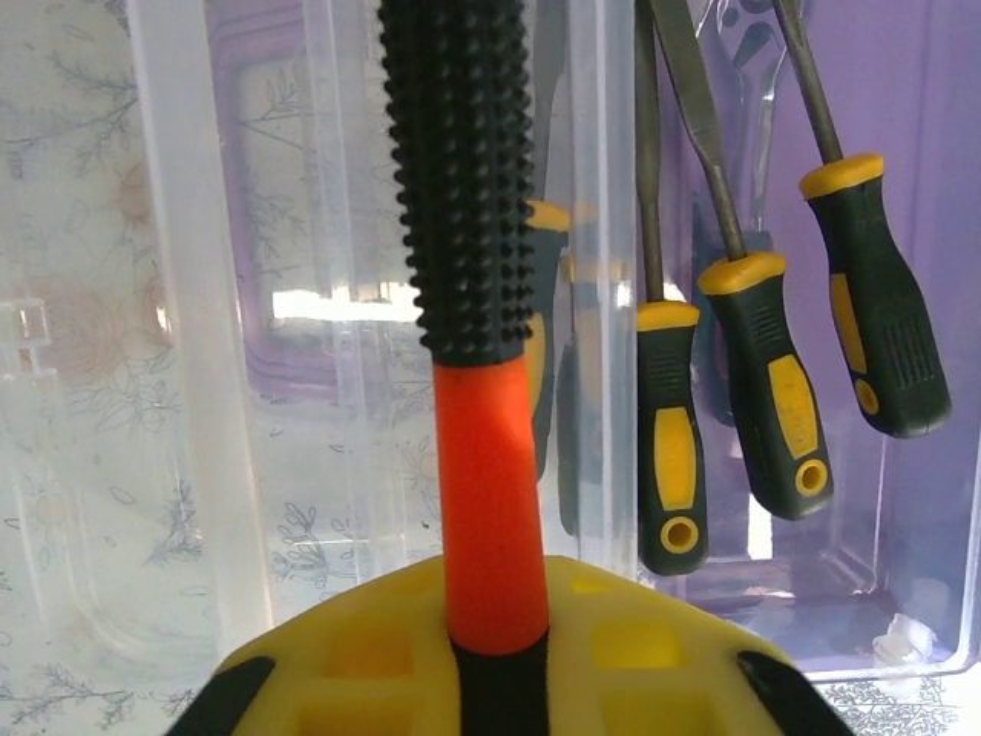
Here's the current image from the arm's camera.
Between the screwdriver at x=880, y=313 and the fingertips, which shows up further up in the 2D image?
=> the screwdriver at x=880, y=313
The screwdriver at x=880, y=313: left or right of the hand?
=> right
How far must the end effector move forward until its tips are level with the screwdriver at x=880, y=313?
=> 45 millimeters
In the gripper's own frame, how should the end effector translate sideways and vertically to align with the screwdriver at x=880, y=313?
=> right: 77 millimeters and up: 29 millimeters
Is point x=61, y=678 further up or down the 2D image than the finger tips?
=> down
